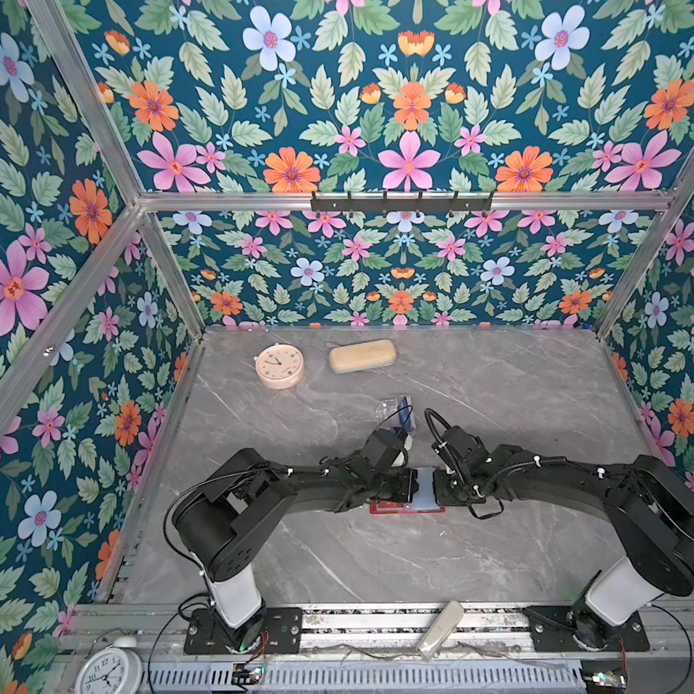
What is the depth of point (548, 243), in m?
1.054
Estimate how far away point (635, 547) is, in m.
0.475
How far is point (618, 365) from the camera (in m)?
1.202
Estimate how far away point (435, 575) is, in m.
0.824
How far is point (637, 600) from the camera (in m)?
0.562
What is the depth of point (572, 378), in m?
1.123
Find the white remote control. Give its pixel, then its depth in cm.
(442, 629), 72.1 cm
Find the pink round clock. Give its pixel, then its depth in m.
(280, 366), 1.116 m
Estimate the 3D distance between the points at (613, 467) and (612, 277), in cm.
78.5
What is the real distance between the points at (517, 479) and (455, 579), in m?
0.323
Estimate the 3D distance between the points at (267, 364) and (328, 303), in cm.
24.9
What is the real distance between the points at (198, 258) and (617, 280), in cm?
110.4
